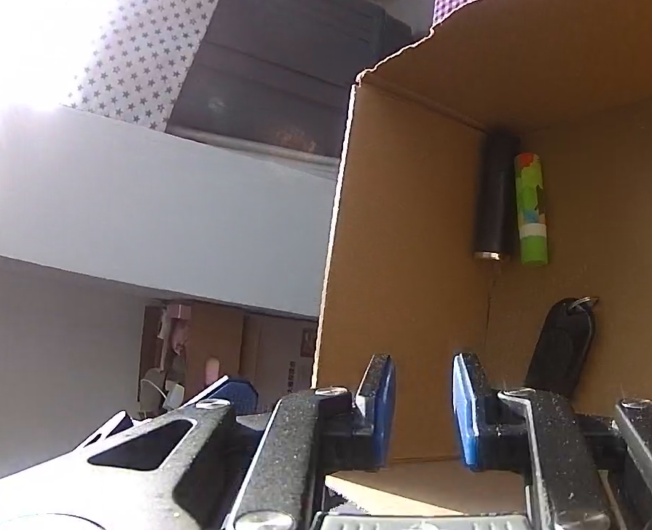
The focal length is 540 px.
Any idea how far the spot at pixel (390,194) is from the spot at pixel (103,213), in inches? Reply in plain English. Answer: The distance separating the spot at pixel (390,194) and the spot at pixel (103,213) is roughly 28.2 in.
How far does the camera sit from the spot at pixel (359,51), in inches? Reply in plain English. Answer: From the viewpoint of this photo, the spot at pixel (359,51) is 46.7 in away.
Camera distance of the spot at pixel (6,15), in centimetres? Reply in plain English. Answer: The camera is separated from the spot at pixel (6,15) by 133.5 cm.
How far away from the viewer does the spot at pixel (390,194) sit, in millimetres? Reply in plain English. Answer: The range from the camera to the spot at pixel (390,194) is 270 mm.
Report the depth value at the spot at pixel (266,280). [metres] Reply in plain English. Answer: The range from the camera to the spot at pixel (266,280) is 0.990 m.
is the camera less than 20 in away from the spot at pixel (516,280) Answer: Yes.
